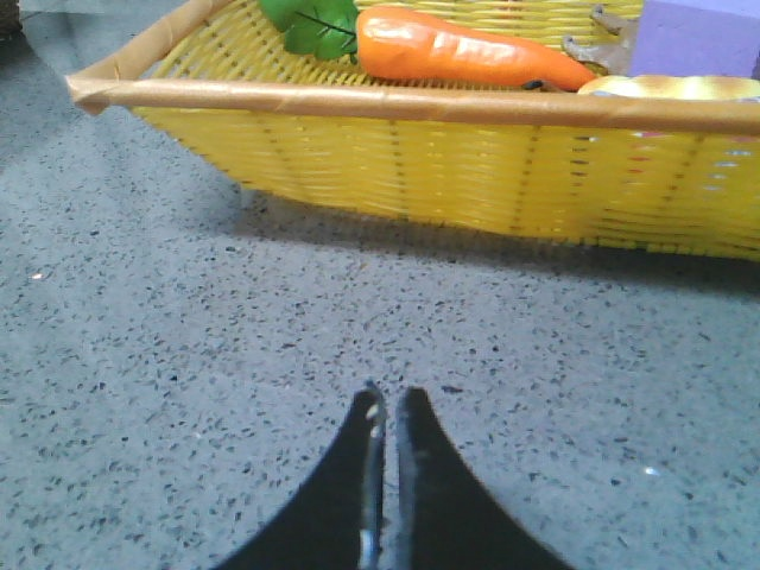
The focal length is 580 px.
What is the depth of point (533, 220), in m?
0.22
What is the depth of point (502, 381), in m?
0.18
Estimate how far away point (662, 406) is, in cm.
17.2
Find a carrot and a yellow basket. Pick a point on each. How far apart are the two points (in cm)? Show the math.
Carrot: pixel (405, 44), depth ~ 33.9 cm
Yellow basket: pixel (653, 175), depth ~ 18.2 cm
Difference in the image plane ~ 12.5 cm
Depth difference = 33.9 - 18.2 = 15.7 cm
Straight-line distance = sqrt(difference in the image plane**2 + depth difference**2) = sqrt(12.5**2 + 15.7**2) = 20.1 cm
